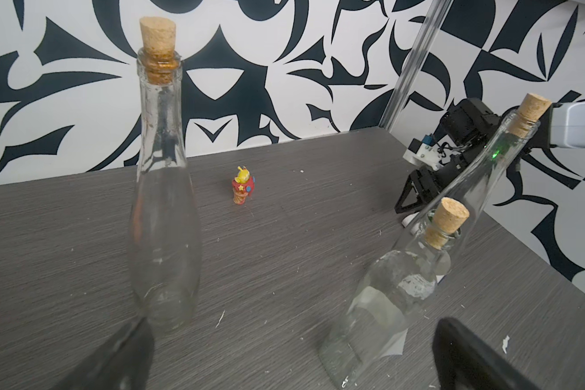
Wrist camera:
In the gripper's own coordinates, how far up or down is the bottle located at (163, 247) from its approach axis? Down 101 mm.
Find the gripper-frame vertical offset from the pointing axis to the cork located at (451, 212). Down 44 mm.
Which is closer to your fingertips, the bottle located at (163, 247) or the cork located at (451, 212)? The cork.
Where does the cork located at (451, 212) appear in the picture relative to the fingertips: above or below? Above.
